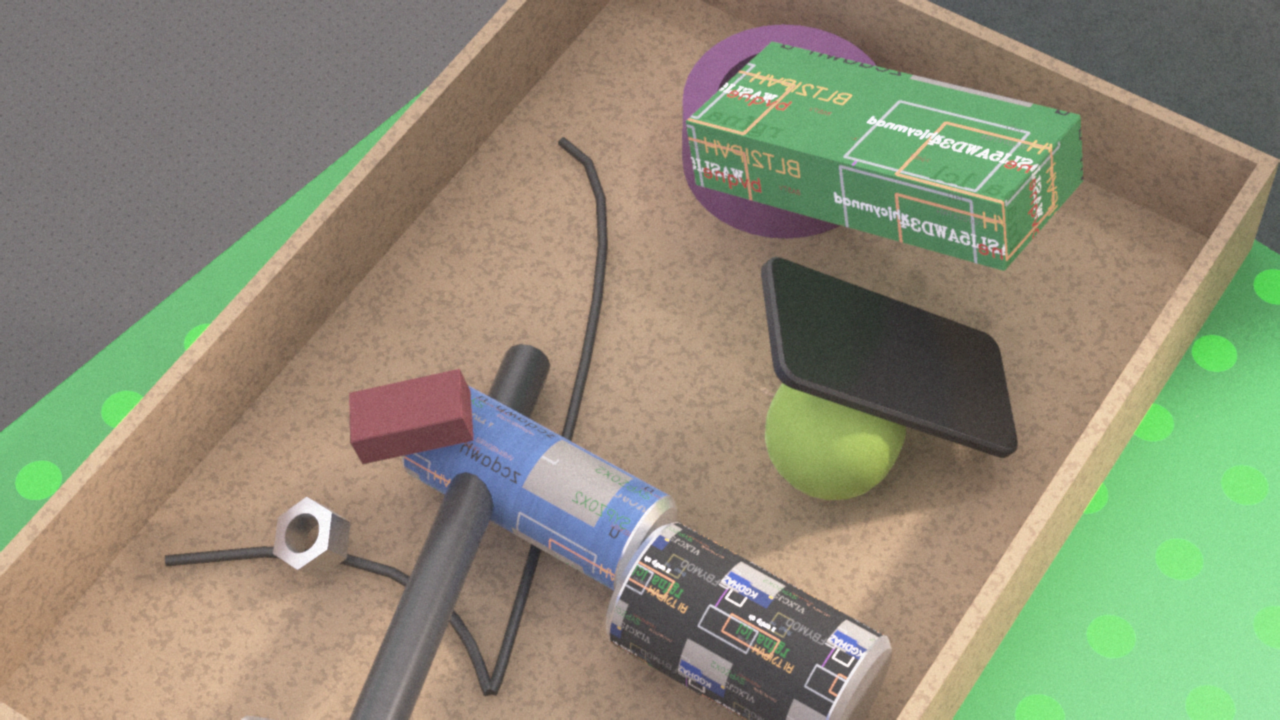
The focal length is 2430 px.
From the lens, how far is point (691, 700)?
1.157 m

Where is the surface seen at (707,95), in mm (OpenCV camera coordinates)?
(36, -143, 1311)

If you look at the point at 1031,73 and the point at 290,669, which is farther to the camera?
the point at 1031,73

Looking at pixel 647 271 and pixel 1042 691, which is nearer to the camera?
pixel 1042 691

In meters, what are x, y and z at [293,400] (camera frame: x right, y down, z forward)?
(-0.180, 0.021, 1.259)

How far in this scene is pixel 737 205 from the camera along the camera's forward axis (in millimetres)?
1302

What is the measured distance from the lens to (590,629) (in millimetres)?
1180

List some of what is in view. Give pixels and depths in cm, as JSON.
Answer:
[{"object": "box", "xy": [888, 153], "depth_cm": 119.4}]

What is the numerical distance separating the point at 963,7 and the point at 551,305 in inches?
23.88

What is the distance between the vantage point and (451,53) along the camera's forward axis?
98.41 inches

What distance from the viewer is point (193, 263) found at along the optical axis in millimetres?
2349

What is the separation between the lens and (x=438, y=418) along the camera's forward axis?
3.791 feet

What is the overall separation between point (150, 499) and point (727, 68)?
0.387 m

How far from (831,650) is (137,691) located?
33.6 centimetres

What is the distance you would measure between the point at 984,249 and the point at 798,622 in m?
0.207

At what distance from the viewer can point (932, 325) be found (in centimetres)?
121.6

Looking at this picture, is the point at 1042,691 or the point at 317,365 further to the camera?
the point at 317,365

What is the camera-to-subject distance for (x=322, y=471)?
123.4cm
